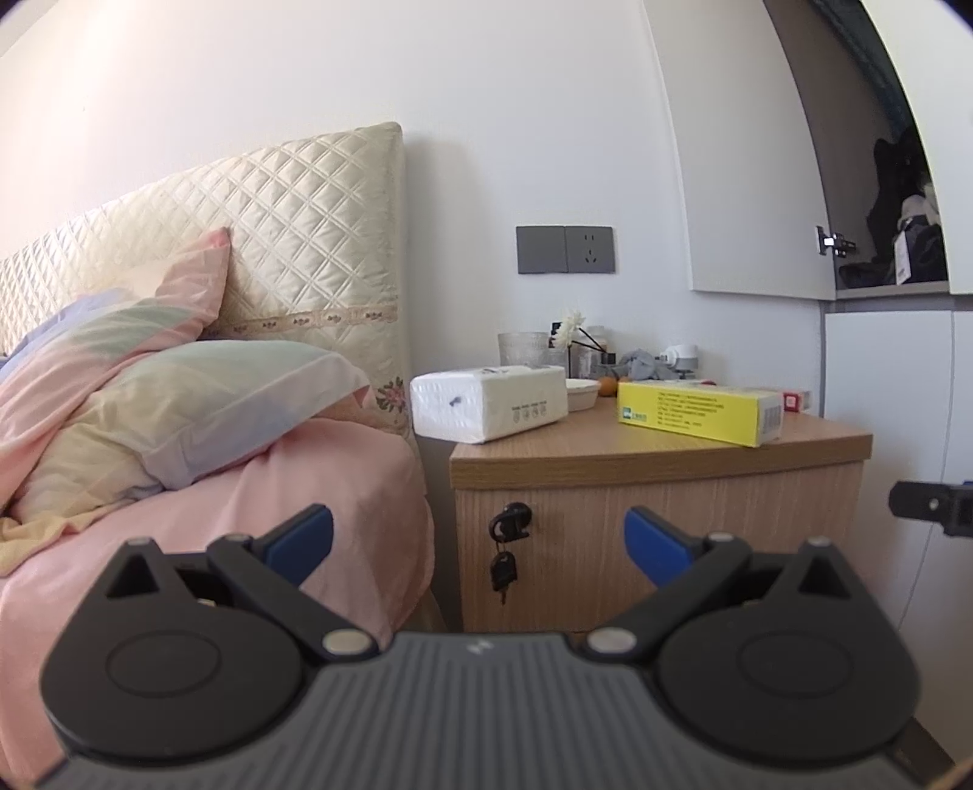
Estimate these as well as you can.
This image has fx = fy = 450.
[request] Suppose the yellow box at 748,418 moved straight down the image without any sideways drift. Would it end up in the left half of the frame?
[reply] no
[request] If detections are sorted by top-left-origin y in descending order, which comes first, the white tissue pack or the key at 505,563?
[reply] the key
